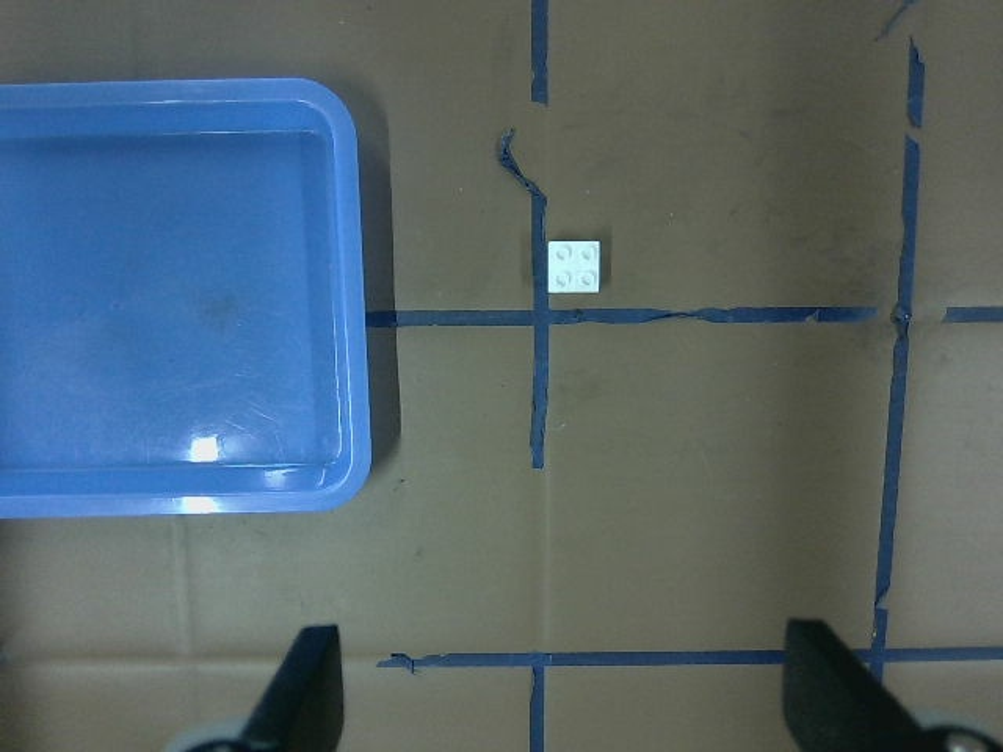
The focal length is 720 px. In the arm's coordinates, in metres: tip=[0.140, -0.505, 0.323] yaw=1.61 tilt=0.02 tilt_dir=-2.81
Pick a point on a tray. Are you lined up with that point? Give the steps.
Tray: at (174, 300)
Going straight down, the gripper lands at: (527, 424)
Error right in the image ≈ -0.229 m
Error up in the image ≈ 0.086 m
Image right, in the arm's axes = (cos(yaw), sin(yaw)) = (cos(1.61), sin(1.61)) = (-0.039, 0.999)
Image up, in the arm's axes = (-sin(yaw), cos(yaw)) = (-0.999, -0.039)
Move = error right × image right + error up × image up = -0.229 × (-0.039, 0.999) + 0.086 × (-0.999, -0.039) = (-0.077, -0.232) m
Target = tip + move = (0.140, -0.505) + (-0.077, -0.232) = (0.063, -0.737) m
Length of the move = √((-0.077)² + (-0.232)²) = 0.244 m
Lined up (within 0.02 m)? 0.244 ≥ 0.02, so no
